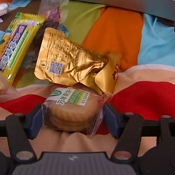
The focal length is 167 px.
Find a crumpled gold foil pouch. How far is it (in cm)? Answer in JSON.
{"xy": [69, 60], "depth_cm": 17.7}
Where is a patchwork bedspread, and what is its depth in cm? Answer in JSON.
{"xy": [173, 49], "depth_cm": 19.6}
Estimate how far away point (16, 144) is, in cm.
6.3
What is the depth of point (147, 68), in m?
0.182
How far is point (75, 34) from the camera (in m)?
0.236
